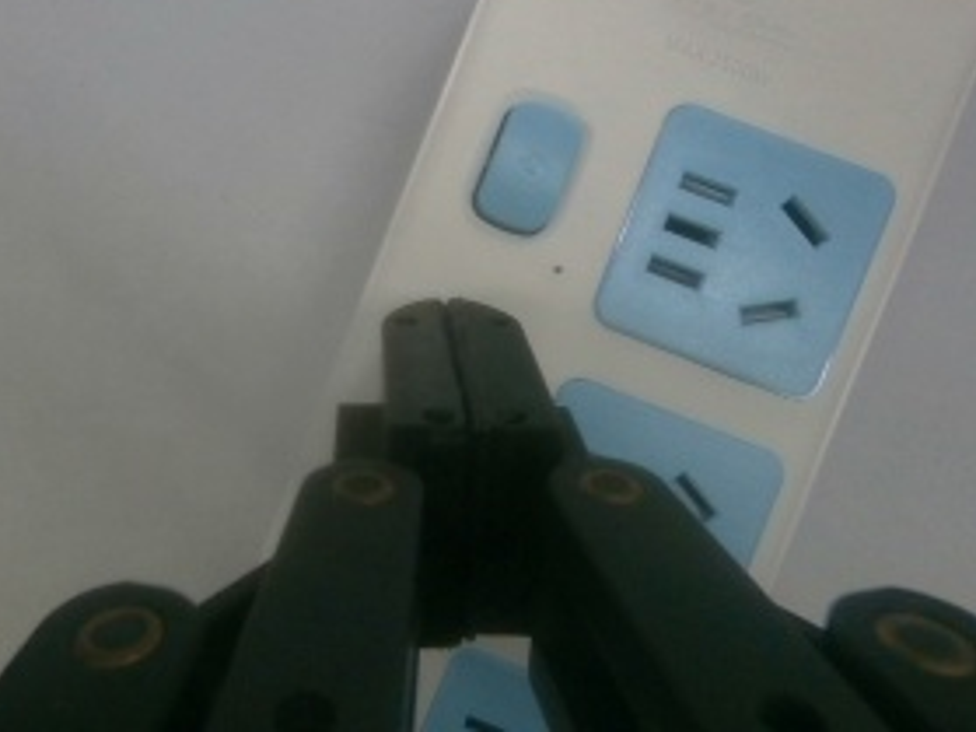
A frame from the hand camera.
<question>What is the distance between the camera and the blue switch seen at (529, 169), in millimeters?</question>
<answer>110 millimeters</answer>
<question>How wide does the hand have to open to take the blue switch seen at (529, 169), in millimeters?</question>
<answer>12 millimeters</answer>
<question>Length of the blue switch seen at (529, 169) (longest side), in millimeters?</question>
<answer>20 millimeters</answer>
